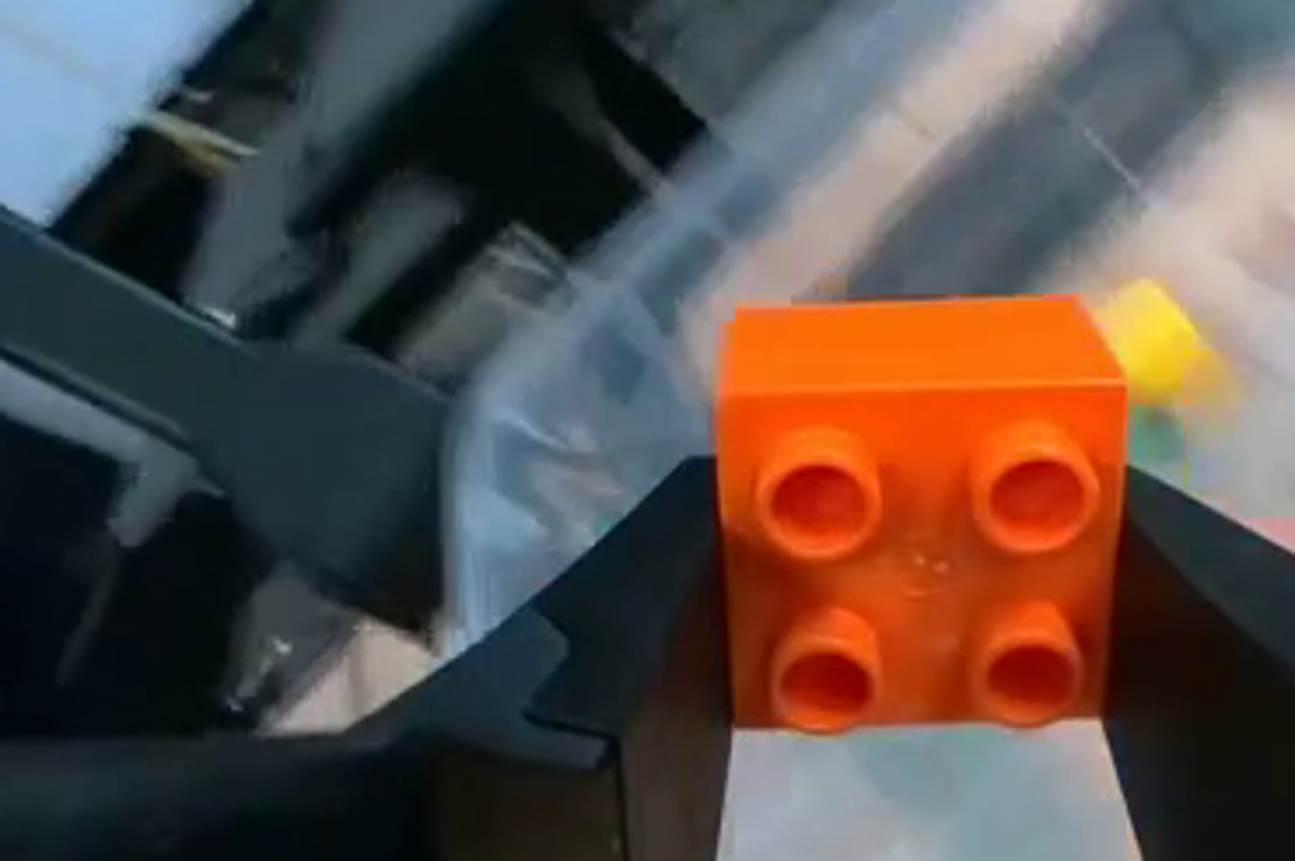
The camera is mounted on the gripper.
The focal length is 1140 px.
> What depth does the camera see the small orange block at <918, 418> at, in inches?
Its depth is about 3.5 in.
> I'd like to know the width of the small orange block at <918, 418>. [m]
Somewhere near 0.031 m.
